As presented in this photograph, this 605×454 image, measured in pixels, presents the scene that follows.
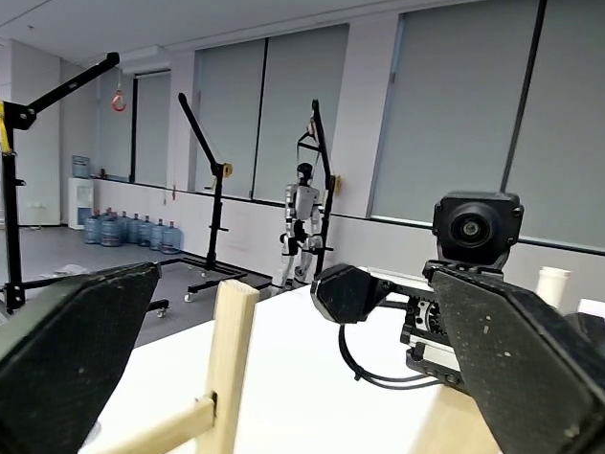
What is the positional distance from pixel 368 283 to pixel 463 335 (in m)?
0.102

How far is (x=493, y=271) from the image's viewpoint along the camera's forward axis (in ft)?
0.580

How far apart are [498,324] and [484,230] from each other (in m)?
0.128

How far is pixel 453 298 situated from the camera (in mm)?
82

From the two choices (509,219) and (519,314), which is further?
(509,219)

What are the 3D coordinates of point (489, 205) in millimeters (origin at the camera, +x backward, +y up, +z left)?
(-175, 13, -112)

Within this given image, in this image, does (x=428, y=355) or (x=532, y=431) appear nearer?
(x=532, y=431)

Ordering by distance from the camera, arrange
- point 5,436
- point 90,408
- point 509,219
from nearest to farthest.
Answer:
point 5,436 < point 90,408 < point 509,219

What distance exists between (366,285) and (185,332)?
22.66 inches

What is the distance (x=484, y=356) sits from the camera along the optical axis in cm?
6.8

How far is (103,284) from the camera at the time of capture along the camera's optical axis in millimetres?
69

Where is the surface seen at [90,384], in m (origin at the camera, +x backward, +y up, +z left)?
(-0.062, -0.035, 0.047)

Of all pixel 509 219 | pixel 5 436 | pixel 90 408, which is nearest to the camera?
pixel 5 436

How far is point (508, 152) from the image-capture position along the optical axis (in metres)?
2.035

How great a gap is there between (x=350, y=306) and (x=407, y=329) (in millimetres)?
45

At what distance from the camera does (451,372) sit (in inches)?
6.69

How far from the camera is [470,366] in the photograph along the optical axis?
0.073 metres

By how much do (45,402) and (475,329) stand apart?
9.3 cm

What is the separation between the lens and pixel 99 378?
0.066m

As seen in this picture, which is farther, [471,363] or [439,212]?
[439,212]

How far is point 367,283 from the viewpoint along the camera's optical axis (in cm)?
17.7

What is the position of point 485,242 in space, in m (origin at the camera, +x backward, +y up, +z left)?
(-0.176, -0.010, -0.111)
